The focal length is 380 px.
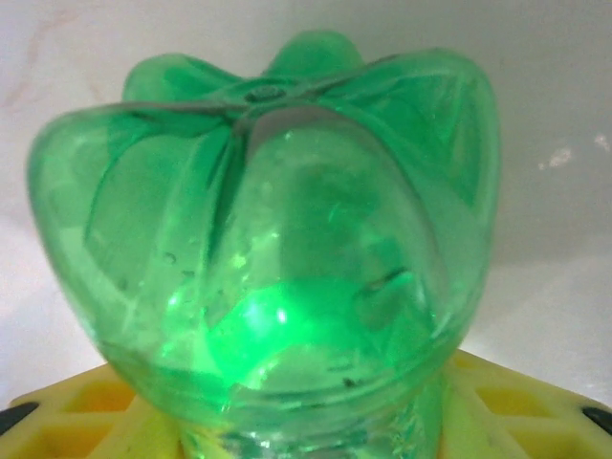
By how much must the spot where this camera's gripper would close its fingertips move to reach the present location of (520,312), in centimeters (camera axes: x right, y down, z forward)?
(6.4, -0.9, 1.8)

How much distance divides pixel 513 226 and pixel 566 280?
0.93 inches

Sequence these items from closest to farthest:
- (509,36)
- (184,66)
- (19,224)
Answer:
(509,36)
(184,66)
(19,224)

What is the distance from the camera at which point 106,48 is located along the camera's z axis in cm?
9.8

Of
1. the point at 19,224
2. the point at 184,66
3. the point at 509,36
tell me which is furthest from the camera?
the point at 19,224

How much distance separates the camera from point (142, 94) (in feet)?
0.332

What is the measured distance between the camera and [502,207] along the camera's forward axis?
0.095 metres

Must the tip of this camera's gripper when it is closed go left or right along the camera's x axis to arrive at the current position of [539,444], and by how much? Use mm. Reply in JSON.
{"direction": "right", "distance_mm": 34}

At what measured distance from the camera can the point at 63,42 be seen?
0.100 metres

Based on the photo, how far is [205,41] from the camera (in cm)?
9.1

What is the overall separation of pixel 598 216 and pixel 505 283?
1.14 inches

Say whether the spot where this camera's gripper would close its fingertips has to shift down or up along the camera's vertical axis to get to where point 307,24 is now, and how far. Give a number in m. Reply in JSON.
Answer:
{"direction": "up", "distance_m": 0.079}

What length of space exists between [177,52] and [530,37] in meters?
0.080

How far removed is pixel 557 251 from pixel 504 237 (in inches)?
0.55

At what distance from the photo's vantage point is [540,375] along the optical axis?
4.91 inches

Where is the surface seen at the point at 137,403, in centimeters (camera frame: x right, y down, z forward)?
(-3.0, 3.1, 6.6)

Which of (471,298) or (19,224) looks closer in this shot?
(471,298)

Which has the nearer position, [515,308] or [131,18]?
[131,18]

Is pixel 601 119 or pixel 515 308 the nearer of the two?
pixel 601 119

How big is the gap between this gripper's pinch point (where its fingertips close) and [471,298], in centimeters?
5.4

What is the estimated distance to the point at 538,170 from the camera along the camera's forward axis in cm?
8.8

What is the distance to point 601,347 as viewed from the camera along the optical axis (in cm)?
11.2

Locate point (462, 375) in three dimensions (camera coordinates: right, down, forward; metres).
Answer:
(0.031, 0.029, 0.073)

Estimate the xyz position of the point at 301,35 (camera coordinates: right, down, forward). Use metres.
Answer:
(-0.001, -0.044, 0.084)

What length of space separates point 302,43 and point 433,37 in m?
0.028

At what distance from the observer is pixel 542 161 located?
8.7 centimetres
